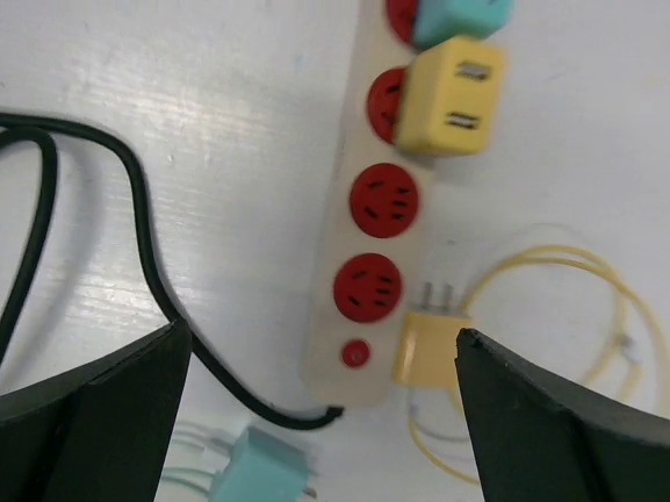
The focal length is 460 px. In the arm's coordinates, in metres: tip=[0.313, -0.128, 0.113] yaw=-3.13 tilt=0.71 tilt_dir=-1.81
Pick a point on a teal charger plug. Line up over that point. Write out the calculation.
Teal charger plug: pixel (263, 485)
Going straight down, the gripper lands at: (293, 276)
Gap right in the picture ≈ -0.021 m
Gap up in the picture ≈ -0.113 m
Picture right, in the arm's axes = (cos(yaw), sin(yaw)) = (cos(-3.13), sin(-3.13)) = (-1.000, -0.012)
Picture up, in the arm's axes = (-sin(yaw), cos(yaw)) = (0.012, -1.000)
Move = gap right × picture right + gap up × picture up = -0.021 × (-1.000, -0.012) + (-0.113) × (0.012, -1.000) = (0.020, 0.113) m
Goal = tip + move = (0.313, -0.128) + (0.020, 0.113) = (0.333, -0.015) m
Length of the move = √(0.020² + 0.113²) = 0.115 m
Lined up already (within 0.02 m)? 0.115 ≥ 0.02, so no
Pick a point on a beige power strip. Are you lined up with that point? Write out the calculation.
Beige power strip: pixel (360, 382)
Going straight down, the gripper lands at: (293, 276)
Gap right in the picture ≈ 0.031 m
Gap up in the picture ≈ -0.053 m
Picture right, in the arm's axes = (cos(yaw), sin(yaw)) = (cos(-3.13), sin(-3.13)) = (-1.000, -0.012)
Picture up, in the arm's axes = (-sin(yaw), cos(yaw)) = (0.012, -1.000)
Move = gap right × picture right + gap up × picture up = 0.031 × (-1.000, -0.012) + (-0.053) × (0.012, -1.000) = (-0.032, 0.053) m
Goal = tip + move = (0.313, -0.128) + (-0.032, 0.053) = (0.281, -0.075) m
Length of the move = √((-0.032)² + 0.053²) = 0.062 m
Lined up (within 0.02 m)? 0.062 ≥ 0.02, so no
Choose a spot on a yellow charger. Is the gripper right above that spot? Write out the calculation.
Yellow charger: pixel (453, 81)
Going straight down, the gripper lands at: (293, 276)
Gap right in the picture ≈ 0.052 m
Gap up in the picture ≈ 0.086 m
Picture right, in the arm's axes = (cos(yaw), sin(yaw)) = (cos(-3.13), sin(-3.13)) = (-1.000, -0.012)
Picture up, in the arm's axes = (-sin(yaw), cos(yaw)) = (0.012, -1.000)
Move = gap right × picture right + gap up × picture up = 0.052 × (-1.000, -0.012) + 0.086 × (0.012, -1.000) = (-0.051, -0.087) m
Goal = tip + move = (0.313, -0.128) + (-0.051, -0.087) = (0.262, -0.215) m
Length of the move = √((-0.051)² + (-0.087)²) = 0.101 m
Lined up (within 0.02 m)? 0.101 ≥ 0.02, so no
